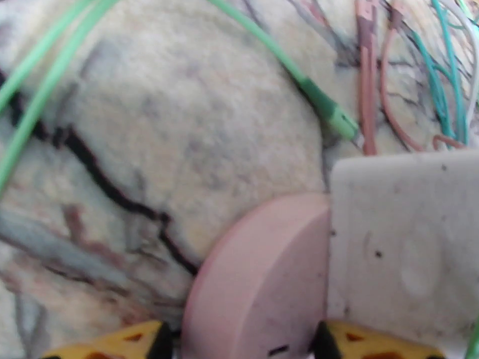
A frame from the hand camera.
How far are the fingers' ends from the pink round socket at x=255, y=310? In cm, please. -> 2.0 cm
